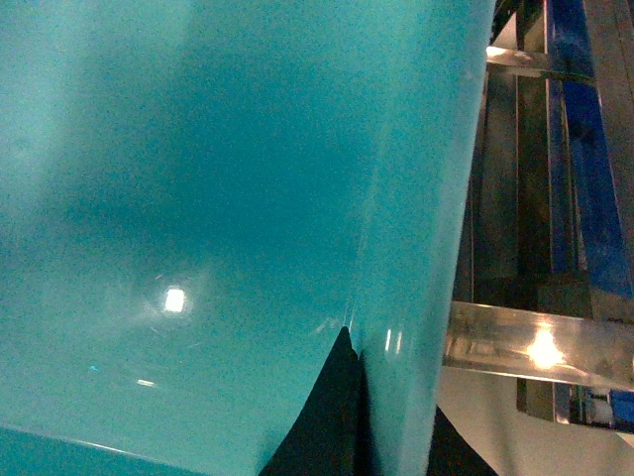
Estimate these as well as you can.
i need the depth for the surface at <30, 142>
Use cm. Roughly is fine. 18cm
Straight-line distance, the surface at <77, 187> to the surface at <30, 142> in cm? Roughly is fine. 3cm
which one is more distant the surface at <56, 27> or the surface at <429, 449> the surface at <56, 27>
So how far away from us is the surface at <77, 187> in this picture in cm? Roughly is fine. 17cm
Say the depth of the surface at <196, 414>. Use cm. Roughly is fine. 16cm
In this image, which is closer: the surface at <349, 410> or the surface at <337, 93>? the surface at <349, 410>
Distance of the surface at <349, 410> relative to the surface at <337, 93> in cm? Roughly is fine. 13cm
